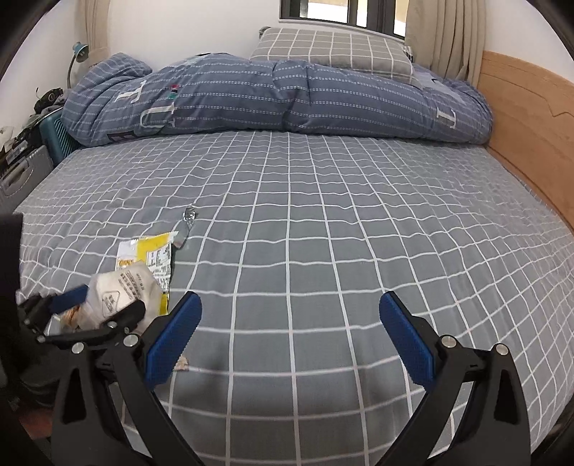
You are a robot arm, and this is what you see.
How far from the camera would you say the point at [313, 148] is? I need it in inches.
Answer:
Approximately 20.1 inches
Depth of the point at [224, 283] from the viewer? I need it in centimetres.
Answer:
Approximately 20.7 centimetres
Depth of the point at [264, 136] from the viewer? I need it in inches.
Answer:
Approximately 22.0 inches
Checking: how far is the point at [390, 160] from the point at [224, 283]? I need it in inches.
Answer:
Approximately 18.7 inches
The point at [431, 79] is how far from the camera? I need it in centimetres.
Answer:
Approximately 60.2 centimetres
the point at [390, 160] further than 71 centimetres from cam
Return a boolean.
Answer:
False
